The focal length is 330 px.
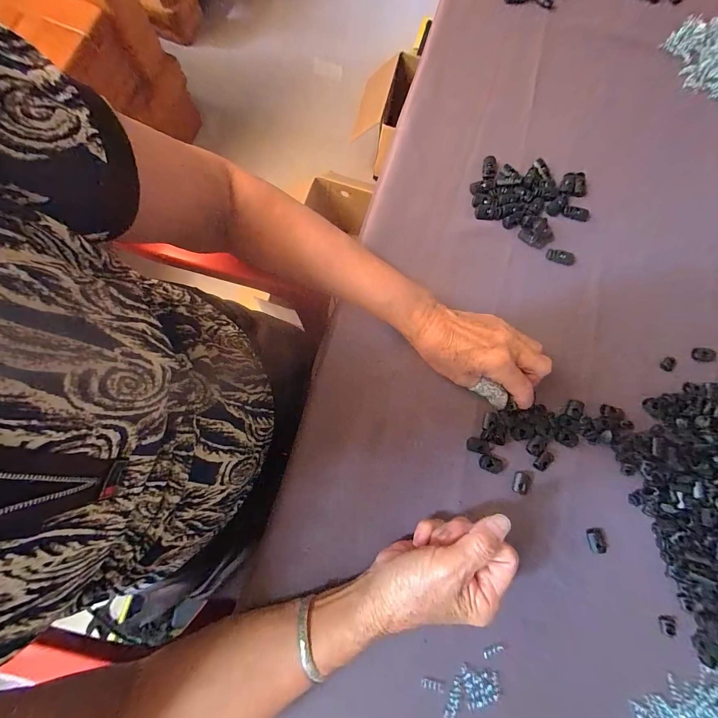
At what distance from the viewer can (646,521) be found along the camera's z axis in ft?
1.081

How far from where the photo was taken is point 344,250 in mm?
301

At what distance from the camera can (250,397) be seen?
347mm

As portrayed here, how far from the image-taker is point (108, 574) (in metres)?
0.251

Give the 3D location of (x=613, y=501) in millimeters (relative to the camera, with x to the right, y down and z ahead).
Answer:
(261, 146, 335)

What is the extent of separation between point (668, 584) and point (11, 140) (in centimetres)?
59.2

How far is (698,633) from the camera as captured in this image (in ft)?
1.023

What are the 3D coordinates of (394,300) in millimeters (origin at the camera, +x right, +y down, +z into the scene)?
(33, -54, 302)

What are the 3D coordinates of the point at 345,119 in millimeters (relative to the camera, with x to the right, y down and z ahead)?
(-45, -791, 1078)

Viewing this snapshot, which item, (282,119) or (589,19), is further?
(282,119)

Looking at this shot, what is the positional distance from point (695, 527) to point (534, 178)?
0.403 m

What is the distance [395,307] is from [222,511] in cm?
25.8

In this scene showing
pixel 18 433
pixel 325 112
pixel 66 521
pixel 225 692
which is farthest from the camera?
pixel 325 112

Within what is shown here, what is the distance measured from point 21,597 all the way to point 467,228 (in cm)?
46.5

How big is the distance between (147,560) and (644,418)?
50.1cm

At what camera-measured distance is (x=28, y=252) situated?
0.168m

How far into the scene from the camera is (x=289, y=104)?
3.575ft

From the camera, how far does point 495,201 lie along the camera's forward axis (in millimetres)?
380

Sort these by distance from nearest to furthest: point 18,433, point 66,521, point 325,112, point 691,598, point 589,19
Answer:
point 18,433
point 66,521
point 691,598
point 589,19
point 325,112

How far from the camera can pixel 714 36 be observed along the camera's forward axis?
1.484ft

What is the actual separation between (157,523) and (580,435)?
402mm

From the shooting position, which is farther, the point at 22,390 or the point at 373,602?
the point at 373,602

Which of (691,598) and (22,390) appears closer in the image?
(22,390)
